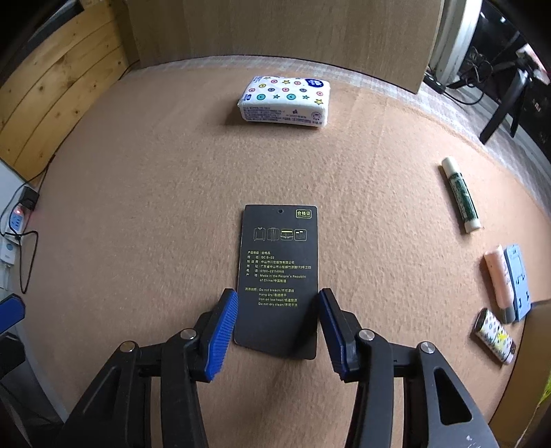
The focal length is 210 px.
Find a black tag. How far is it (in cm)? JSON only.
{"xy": [276, 322], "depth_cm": 12.2}
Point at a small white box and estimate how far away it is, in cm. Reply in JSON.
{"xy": [270, 98], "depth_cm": 15.7}
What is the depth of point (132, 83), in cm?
27.5
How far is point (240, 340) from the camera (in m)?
0.120
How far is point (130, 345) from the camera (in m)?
0.065
